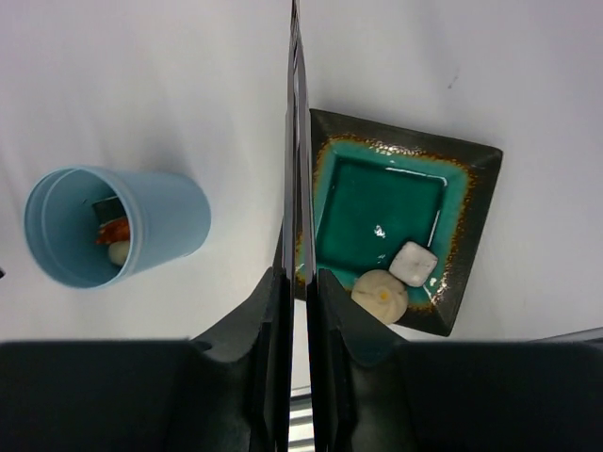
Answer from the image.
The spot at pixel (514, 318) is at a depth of 40.6 cm.
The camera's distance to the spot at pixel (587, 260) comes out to 38.8 cm.
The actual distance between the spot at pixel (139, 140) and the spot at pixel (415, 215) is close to 33.9 cm.
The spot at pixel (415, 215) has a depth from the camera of 40.0 cm.
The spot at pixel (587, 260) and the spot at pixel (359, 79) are 31.2 cm apart.
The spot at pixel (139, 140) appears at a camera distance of 44.9 cm.
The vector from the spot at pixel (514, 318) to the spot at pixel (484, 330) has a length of 3.4 cm.
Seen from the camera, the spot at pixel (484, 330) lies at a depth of 41.2 cm.
